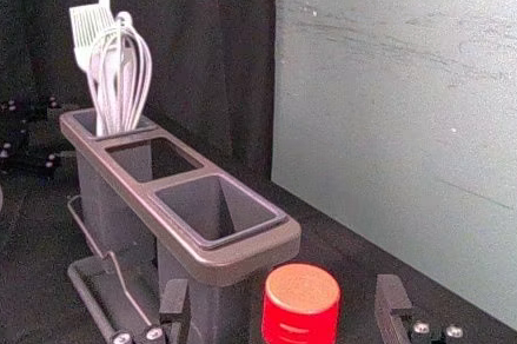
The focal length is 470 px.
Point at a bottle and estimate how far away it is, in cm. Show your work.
Location: (303, 293)
Edge pixels: (261, 330), (334, 336)
Apparent span = √((334 − 261)² + (336 − 330)²) = 73 px
Real span ≈ 2.8 cm
Distance = focal length × real span / apparent span = 470 × 2.8 / 73 = 18.0 cm
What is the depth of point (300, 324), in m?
0.17
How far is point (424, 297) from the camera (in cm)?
42.7
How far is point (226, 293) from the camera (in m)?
0.23
